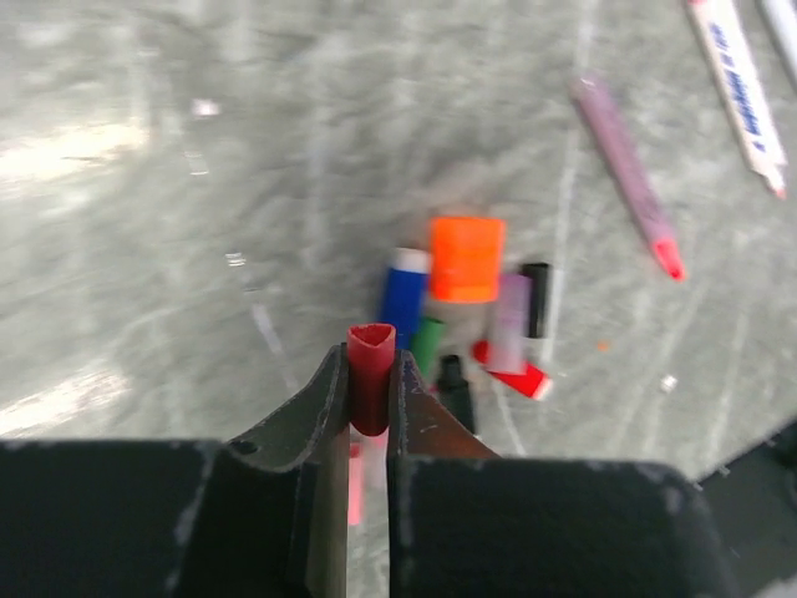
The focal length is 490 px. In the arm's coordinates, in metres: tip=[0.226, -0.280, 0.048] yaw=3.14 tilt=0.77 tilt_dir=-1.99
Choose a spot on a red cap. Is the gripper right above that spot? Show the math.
Red cap: at (370, 351)
Going straight down, the gripper lands at: (346, 331)
Error right in the picture ≈ -0.009 m (measured in the arm's xy plane; from this camera angle, the point appears right of the landing spot)
Error up in the picture ≈ 0.009 m (measured in the arm's xy plane; from this camera angle, the point appears below the landing spot)
Picture right, in the arm's axes = (cos(yaw), sin(yaw)) = (cos(3.14), sin(3.14)) = (-1.000, 0.002)
Picture up, in the arm's axes = (-sin(yaw), cos(yaw)) = (-0.002, -1.000)
Move = error right · picture right + error up · picture up = -0.009 · (-1.000, 0.002) + 0.009 · (-0.002, -1.000) = (0.009, -0.009) m
Goal = tip + move = (0.226, -0.280) + (0.009, -0.009) = (0.235, -0.289) m
Distance to move = √(0.009² + (-0.009)²) = 0.013 m
Lined up (within 0.02 m)? 0.013 < 0.02, so yes
